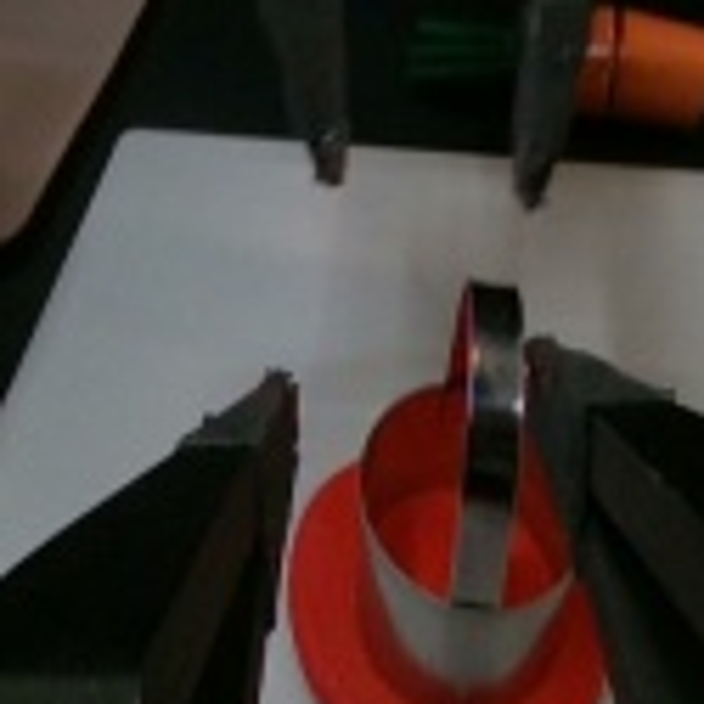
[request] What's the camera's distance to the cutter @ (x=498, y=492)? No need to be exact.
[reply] 0.17m.
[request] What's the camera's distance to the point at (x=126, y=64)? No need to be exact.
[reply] 0.41m.
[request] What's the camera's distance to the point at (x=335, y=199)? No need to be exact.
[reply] 0.35m.
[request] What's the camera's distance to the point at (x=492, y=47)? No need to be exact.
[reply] 0.38m.
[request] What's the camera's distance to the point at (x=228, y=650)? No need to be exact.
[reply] 0.11m.
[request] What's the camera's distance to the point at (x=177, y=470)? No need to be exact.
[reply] 0.11m.
